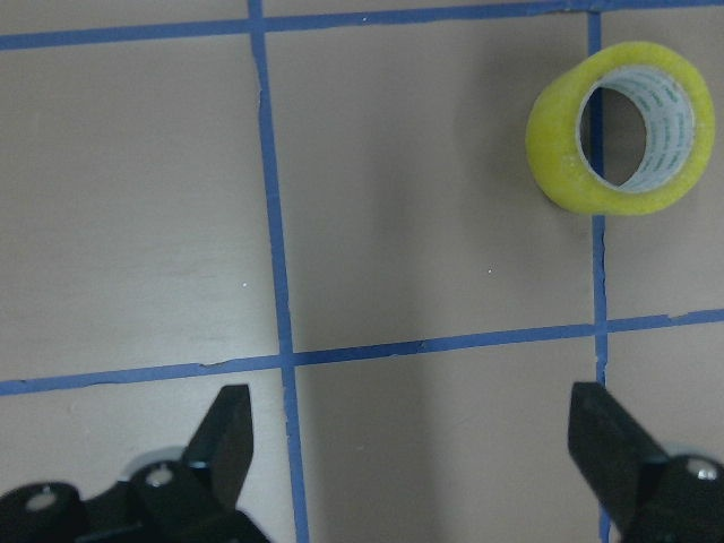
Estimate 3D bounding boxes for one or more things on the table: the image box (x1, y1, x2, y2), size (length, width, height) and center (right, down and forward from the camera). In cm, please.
- yellow tape roll: [526, 42, 715, 215]; [11.3, 10.7, 5.1]; [17.3, -9.4, 36.2] cm

